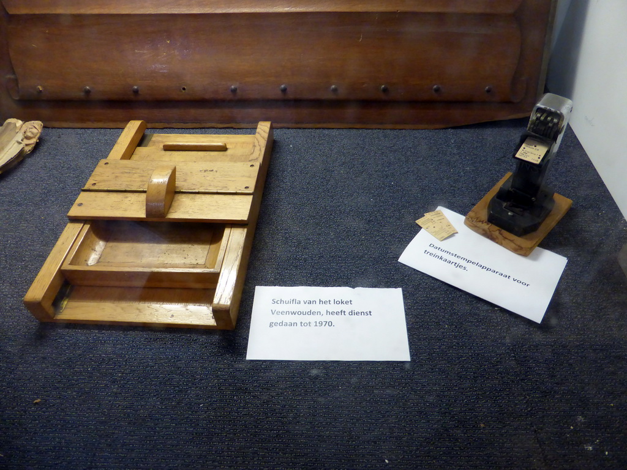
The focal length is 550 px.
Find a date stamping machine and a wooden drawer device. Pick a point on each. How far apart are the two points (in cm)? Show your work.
Date stamping machine: at (527, 186), depth: about 73.9 cm
Wooden drawer device: at (159, 234), depth: about 78.8 cm
Difference in the image plane: about 51.7 cm
Depth difference = 78.8 - 73.9 = 4.9 cm
Distance = sqrt(difference in the image plane^2 + depth difference^2) = sqrt(51.7^2 + 4.9^2) = 51.9 cm
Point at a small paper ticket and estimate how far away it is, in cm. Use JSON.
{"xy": [437, 225], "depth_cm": 80.7}
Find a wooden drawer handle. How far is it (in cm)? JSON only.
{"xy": [195, 147], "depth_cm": 90.5}
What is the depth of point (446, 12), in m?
0.915
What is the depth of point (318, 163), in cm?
93.8
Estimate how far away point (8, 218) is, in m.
0.866
